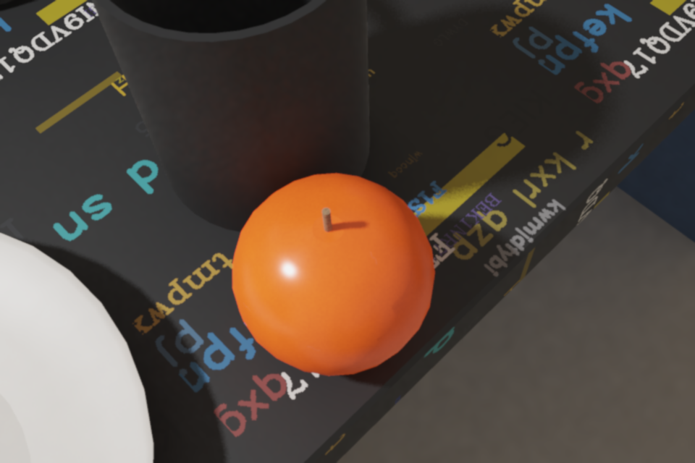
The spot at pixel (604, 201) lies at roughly 45.2 in from the camera.
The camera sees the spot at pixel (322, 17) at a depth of 8.9 in.
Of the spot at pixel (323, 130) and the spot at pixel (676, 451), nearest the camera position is the spot at pixel (323, 130).
